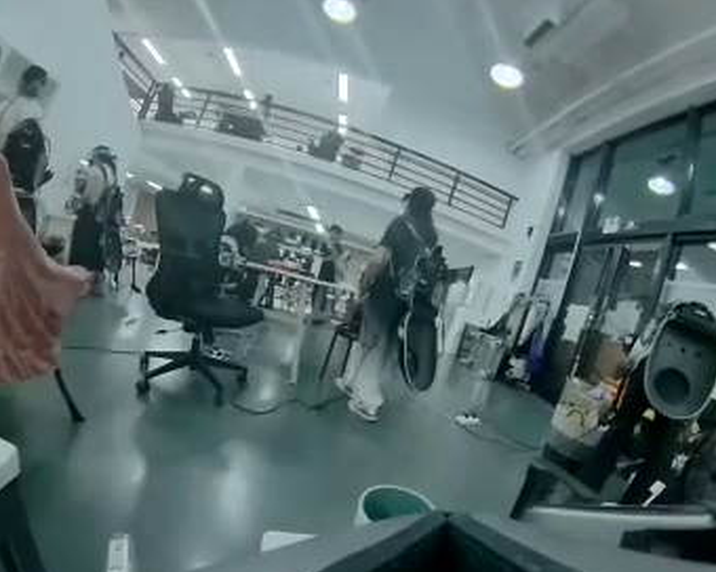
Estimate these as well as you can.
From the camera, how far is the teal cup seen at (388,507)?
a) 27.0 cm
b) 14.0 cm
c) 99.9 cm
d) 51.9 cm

a)

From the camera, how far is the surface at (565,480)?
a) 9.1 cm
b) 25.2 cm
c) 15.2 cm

b)

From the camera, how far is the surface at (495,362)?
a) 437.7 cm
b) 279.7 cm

a)

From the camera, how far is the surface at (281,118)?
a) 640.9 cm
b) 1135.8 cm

a)

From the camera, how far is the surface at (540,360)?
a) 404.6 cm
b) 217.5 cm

a)

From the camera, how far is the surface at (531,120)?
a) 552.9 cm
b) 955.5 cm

a)

